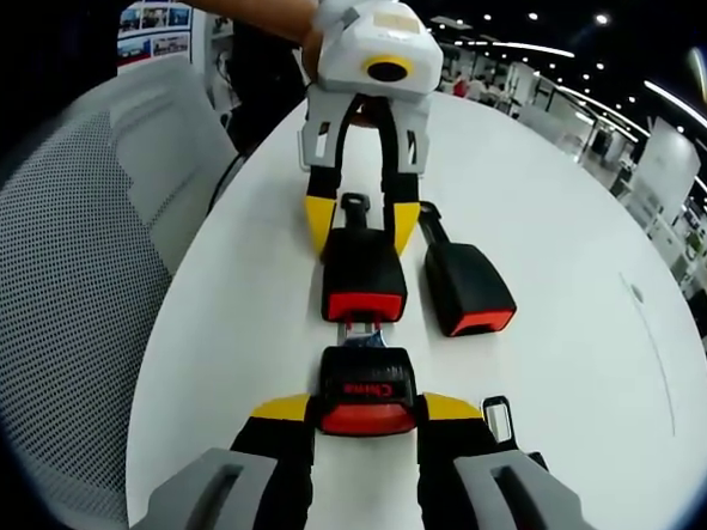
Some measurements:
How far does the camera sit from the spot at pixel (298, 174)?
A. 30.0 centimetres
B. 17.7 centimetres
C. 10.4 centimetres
A
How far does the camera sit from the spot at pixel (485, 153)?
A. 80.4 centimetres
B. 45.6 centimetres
B
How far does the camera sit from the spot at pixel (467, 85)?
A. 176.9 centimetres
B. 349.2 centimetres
B
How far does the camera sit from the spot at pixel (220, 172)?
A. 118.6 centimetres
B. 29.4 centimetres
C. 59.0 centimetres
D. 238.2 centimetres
B
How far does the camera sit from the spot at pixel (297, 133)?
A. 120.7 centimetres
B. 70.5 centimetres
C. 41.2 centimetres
C
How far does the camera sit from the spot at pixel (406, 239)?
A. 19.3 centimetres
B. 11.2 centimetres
A
